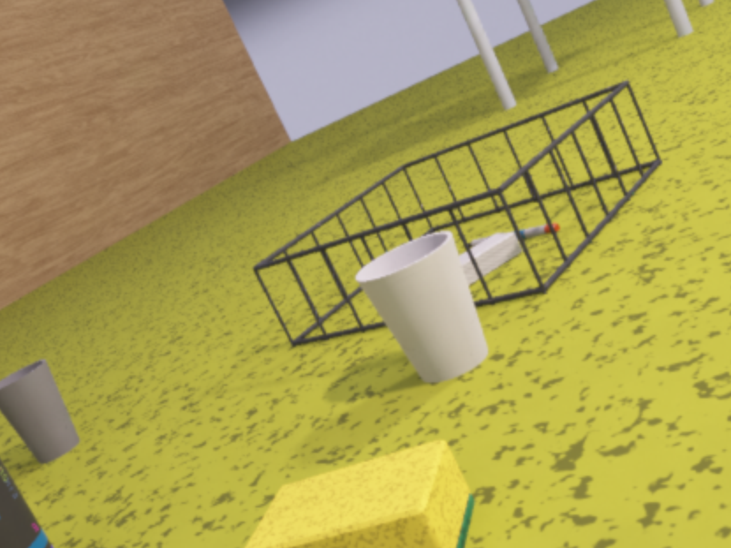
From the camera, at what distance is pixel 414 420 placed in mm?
606

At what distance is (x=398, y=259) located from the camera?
0.688 meters

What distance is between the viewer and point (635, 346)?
563mm

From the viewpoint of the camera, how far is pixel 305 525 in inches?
17.21

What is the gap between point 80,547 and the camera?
66.1cm

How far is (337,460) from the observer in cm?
60.0

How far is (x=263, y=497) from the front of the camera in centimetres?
59.6

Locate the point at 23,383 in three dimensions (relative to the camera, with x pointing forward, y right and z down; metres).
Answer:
(0.911, -0.357, 0.114)

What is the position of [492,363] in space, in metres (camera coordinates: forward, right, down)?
(0.639, 0.089, 0.064)

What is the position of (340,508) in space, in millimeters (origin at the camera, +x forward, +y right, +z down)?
(438, -12, 115)

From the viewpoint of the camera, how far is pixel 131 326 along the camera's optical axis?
155.6 centimetres

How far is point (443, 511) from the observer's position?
1.390 ft

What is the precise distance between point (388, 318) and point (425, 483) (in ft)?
0.754
